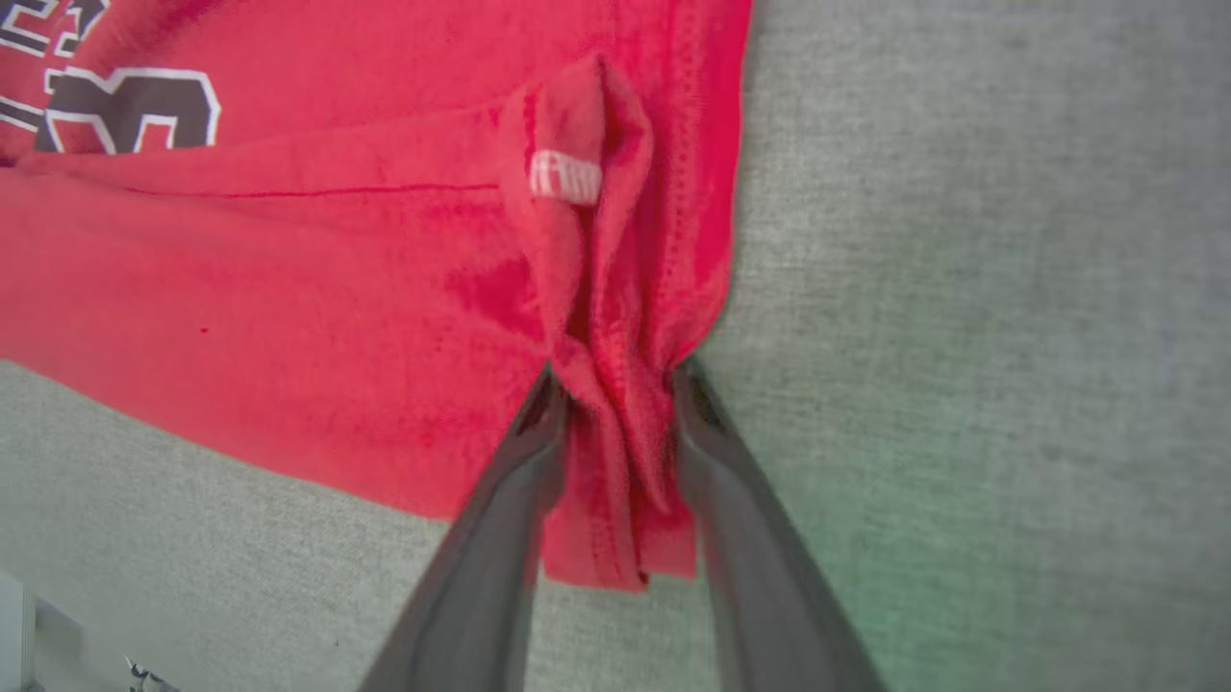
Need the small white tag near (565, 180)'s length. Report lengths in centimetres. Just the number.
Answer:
1.3
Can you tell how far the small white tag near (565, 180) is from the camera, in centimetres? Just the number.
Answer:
8.1
